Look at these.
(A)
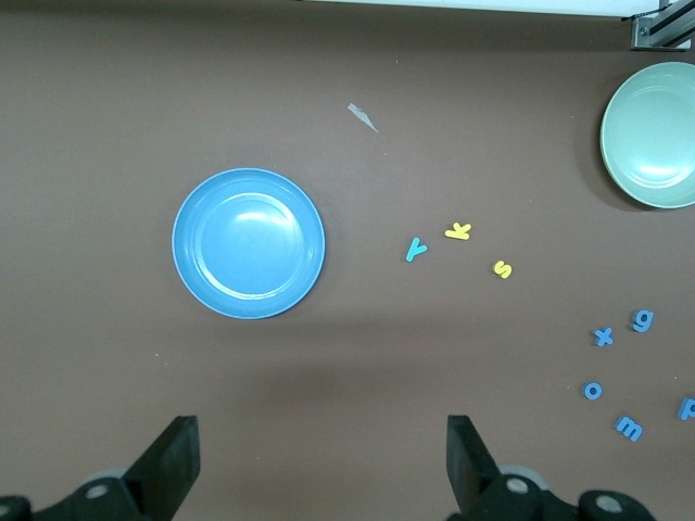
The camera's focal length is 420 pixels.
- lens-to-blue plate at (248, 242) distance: 56.7 cm.
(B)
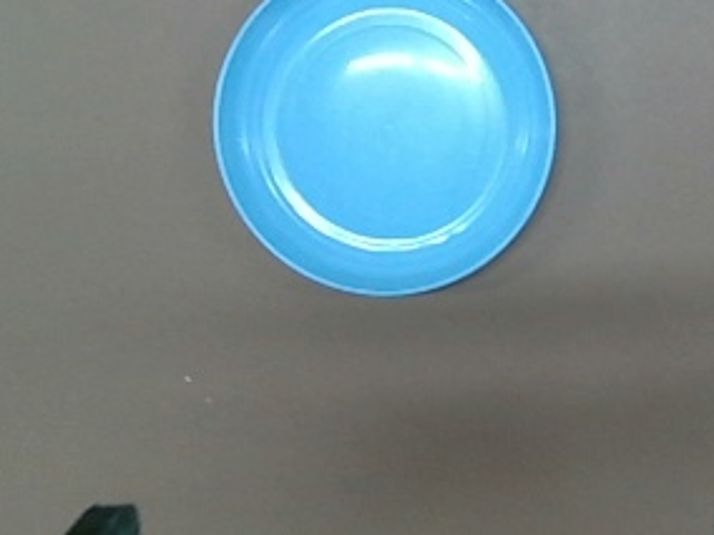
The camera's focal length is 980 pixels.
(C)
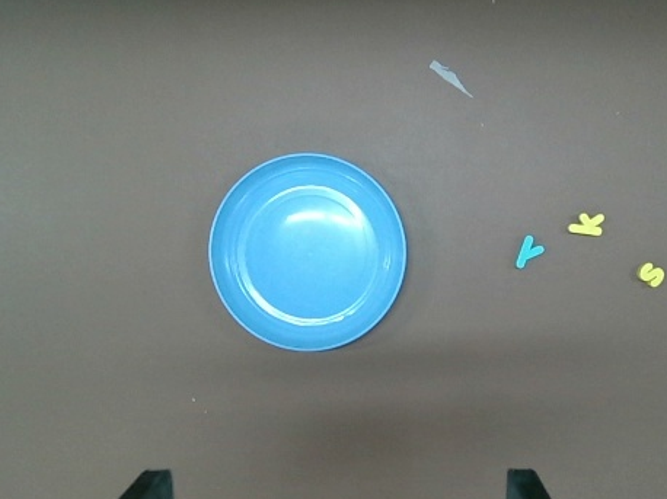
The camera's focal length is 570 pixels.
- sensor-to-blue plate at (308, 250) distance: 58.5 cm.
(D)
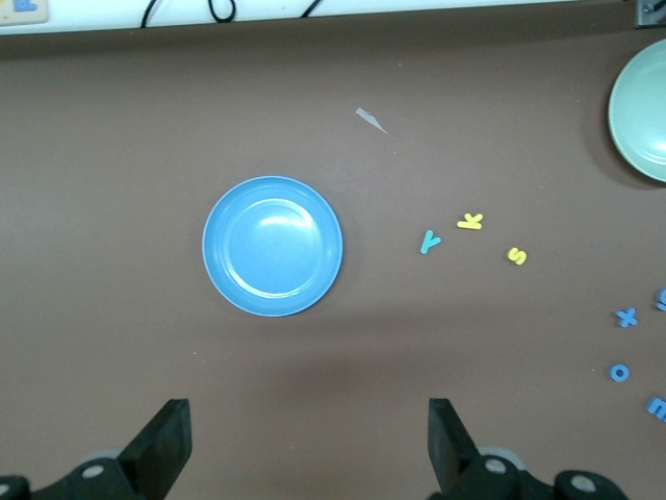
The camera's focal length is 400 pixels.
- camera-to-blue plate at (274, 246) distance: 58.4 cm.
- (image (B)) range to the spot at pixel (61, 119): 62.0 cm.
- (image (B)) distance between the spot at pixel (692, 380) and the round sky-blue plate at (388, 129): 23.6 cm.
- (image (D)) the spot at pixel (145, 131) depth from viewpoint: 59.2 cm.
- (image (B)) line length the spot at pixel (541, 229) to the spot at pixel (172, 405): 25.3 cm.
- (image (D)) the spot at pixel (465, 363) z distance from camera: 58.9 cm.
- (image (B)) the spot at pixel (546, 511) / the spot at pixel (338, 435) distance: 13.5 cm.
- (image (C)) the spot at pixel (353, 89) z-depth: 58.5 cm.
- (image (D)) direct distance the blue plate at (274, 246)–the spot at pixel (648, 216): 53.9 cm.
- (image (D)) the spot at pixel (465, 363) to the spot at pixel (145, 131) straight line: 58.1 cm.
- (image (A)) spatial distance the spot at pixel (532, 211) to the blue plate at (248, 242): 39.8 cm.
